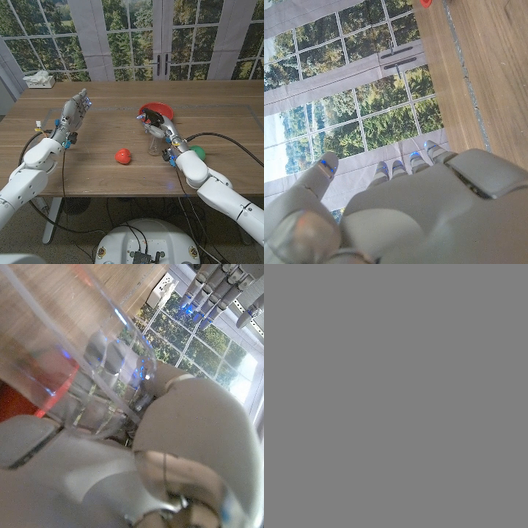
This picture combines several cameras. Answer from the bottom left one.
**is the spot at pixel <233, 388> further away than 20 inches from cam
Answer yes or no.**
yes

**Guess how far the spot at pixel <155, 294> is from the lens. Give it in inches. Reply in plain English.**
The distance from the camera to the spot at pixel <155, 294> is 28.4 inches.

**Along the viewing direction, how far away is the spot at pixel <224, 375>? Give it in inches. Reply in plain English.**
The depth of the spot at pixel <224, 375> is 31.7 inches.

